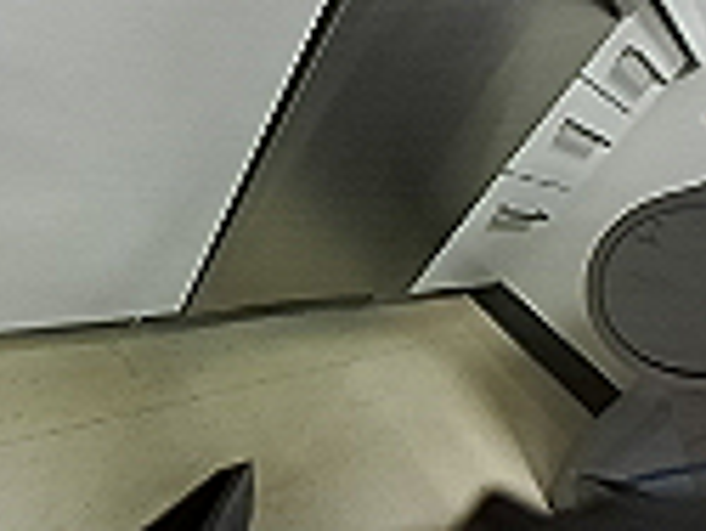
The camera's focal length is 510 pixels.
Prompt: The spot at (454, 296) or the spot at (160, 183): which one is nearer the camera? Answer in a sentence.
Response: The spot at (454, 296) and the spot at (160, 183) differ in depth, and the closer of them is the spot at (160, 183).

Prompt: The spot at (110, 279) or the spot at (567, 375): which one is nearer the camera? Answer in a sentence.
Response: The spot at (110, 279) and the spot at (567, 375) differ in depth, and the closer of them is the spot at (110, 279).

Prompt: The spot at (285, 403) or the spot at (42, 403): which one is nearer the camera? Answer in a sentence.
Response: The spot at (285, 403) and the spot at (42, 403) differ in depth, and the closer of them is the spot at (42, 403).

